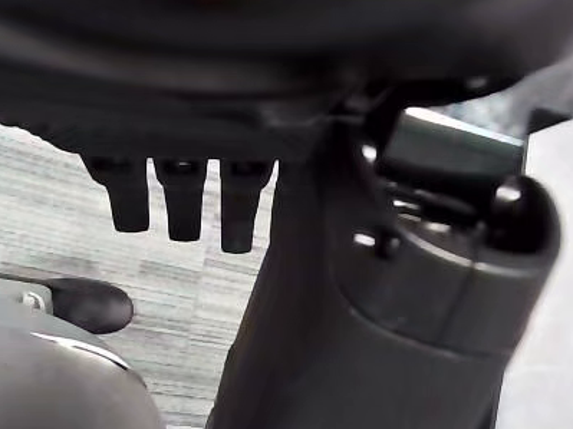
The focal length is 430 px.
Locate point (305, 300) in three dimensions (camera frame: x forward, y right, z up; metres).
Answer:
(0.064, 0.003, -0.013)

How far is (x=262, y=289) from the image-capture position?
77mm

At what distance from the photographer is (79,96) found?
51mm

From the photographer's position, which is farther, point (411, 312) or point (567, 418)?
point (567, 418)

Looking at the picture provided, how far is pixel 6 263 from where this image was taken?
0.54m

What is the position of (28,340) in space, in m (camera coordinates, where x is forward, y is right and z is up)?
(0.104, -0.068, -0.033)

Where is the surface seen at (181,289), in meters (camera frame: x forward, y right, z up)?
(0.646, -0.162, -0.117)

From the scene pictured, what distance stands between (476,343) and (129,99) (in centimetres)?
5.1

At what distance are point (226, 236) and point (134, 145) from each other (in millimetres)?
107

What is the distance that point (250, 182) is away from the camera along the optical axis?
121 mm

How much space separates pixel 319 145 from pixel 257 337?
0.04 metres

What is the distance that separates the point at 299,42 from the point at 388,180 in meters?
0.02

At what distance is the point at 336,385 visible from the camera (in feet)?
0.20

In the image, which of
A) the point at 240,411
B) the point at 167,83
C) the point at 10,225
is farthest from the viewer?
the point at 10,225

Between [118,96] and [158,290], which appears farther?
[158,290]

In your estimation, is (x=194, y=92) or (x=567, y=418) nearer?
(x=194, y=92)

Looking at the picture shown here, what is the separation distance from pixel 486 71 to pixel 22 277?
2.064 ft

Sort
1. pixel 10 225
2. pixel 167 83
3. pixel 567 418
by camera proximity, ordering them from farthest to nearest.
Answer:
1. pixel 567 418
2. pixel 10 225
3. pixel 167 83

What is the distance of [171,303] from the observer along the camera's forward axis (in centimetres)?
63.5

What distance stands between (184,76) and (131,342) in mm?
628

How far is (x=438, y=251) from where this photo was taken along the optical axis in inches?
2.00

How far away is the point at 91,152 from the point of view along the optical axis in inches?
3.03

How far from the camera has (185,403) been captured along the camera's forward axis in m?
0.63
